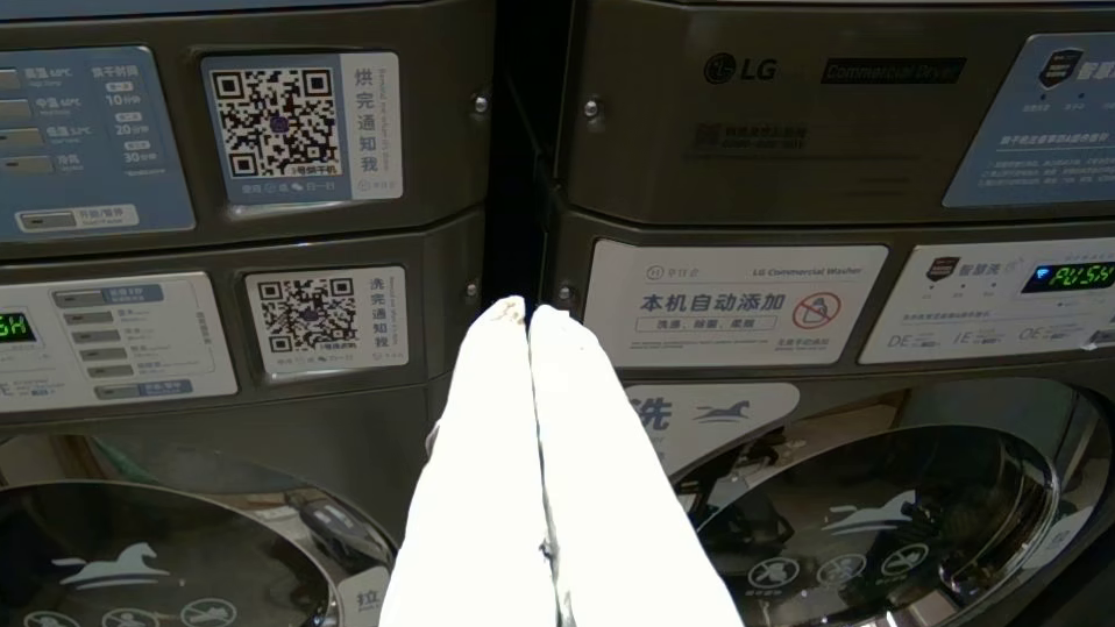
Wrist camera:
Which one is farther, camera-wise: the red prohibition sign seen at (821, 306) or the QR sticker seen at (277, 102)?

The red prohibition sign.

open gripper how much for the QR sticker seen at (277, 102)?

6.2cm.

